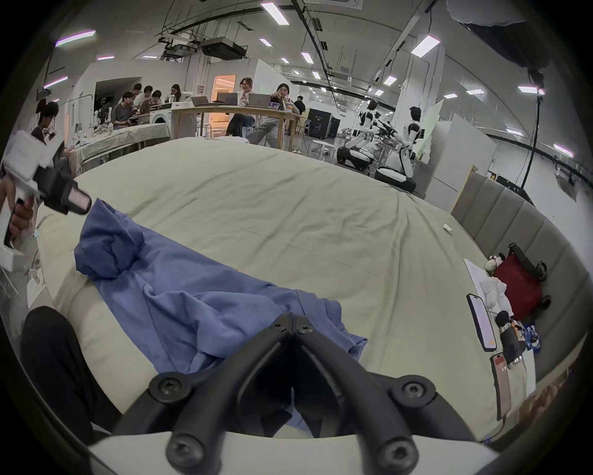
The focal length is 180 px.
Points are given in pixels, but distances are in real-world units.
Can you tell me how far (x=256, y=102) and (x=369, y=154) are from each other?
266.4 cm

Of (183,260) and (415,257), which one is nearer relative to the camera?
(183,260)

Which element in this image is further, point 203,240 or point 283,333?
point 203,240

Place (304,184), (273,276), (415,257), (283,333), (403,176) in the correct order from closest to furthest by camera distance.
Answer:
1. (283,333)
2. (273,276)
3. (415,257)
4. (304,184)
5. (403,176)

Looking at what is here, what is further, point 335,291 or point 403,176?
point 403,176

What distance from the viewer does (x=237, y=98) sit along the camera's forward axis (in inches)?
67.05

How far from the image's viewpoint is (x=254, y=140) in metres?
2.303

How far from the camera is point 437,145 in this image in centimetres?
218.7

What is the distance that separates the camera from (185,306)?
0.129 metres

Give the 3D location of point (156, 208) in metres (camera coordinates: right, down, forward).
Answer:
(-0.311, -0.065, 0.306)

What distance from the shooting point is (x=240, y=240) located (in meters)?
0.289

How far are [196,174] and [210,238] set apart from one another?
334 mm

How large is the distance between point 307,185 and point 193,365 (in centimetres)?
54.6

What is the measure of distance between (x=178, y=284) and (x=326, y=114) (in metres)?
8.453

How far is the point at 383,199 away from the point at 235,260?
607 mm

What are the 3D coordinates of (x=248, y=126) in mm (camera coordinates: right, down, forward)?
(-755, -1730, 2314)

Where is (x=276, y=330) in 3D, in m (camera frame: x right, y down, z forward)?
(-0.011, 0.051, 0.088)

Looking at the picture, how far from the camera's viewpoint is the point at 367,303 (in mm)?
240

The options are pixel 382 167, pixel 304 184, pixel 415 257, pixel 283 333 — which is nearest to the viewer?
pixel 283 333

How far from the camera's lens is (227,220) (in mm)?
326

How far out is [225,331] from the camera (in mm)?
115

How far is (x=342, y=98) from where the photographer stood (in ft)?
20.107

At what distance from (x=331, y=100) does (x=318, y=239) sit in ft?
28.827
